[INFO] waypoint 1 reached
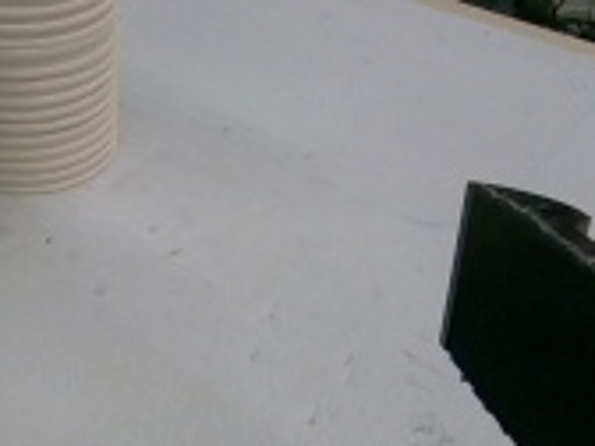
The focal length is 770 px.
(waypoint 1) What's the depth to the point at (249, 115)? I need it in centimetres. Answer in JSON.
{"answer_cm": 35.3}

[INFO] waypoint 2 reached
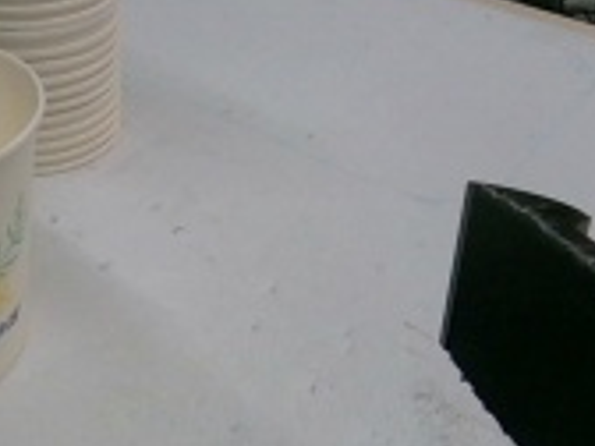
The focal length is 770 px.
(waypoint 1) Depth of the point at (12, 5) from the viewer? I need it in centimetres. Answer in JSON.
{"answer_cm": 23.8}

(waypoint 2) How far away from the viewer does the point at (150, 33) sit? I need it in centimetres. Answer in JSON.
{"answer_cm": 39.8}

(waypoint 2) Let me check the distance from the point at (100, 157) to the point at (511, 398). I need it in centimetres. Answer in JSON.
{"answer_cm": 23.0}

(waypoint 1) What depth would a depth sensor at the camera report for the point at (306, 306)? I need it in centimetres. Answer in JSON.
{"answer_cm": 25.8}

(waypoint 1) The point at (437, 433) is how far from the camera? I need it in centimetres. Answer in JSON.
{"answer_cm": 22.5}

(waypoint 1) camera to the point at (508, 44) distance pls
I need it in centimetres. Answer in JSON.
{"answer_cm": 45.1}

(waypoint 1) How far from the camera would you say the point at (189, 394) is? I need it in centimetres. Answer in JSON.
{"answer_cm": 21.9}

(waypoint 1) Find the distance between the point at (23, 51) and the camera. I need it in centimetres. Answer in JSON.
{"answer_cm": 24.7}

